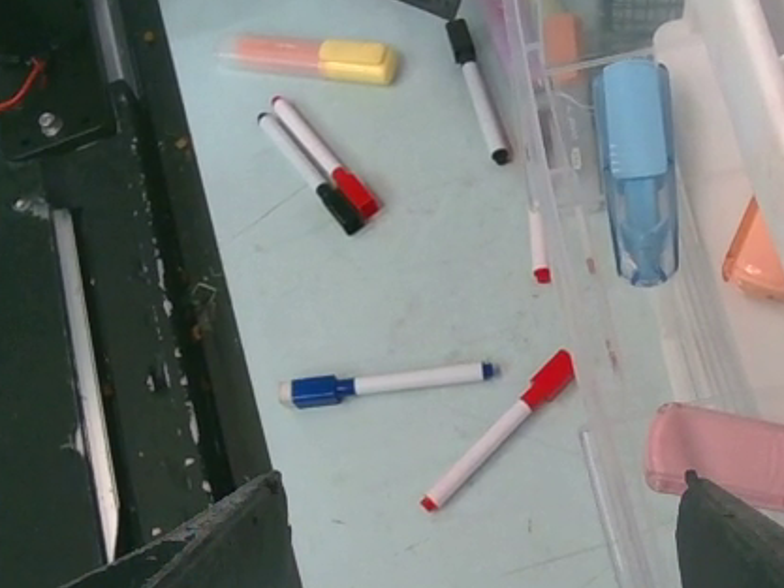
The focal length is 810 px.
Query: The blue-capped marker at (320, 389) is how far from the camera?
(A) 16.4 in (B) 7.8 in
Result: A
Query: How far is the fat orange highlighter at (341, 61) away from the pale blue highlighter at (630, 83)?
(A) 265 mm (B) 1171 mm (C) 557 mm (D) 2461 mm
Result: A
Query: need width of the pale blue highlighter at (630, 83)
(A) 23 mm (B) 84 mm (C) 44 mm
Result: A
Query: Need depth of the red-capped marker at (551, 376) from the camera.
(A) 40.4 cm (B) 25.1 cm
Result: A
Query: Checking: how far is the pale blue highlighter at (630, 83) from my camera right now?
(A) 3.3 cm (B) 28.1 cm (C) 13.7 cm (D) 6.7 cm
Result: B
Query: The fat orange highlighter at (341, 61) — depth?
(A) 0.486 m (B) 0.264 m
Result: A
